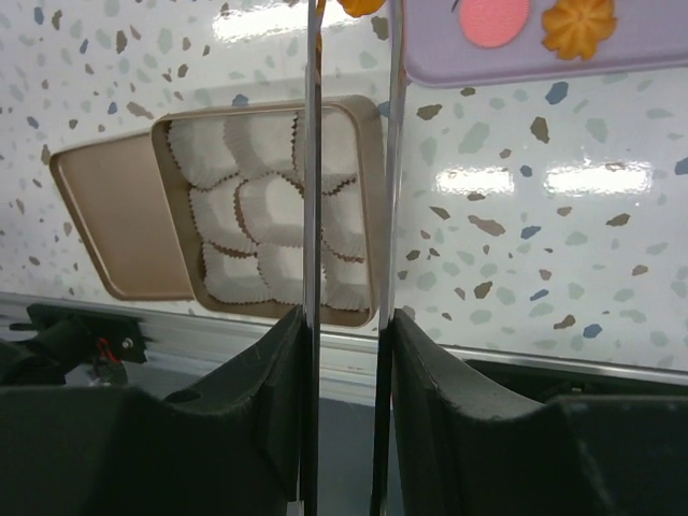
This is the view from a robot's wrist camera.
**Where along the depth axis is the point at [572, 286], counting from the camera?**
0.34 m.

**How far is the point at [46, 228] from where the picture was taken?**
0.53 m.

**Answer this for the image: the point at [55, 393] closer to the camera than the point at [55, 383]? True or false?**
True.

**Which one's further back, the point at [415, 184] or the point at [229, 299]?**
The point at [229, 299].

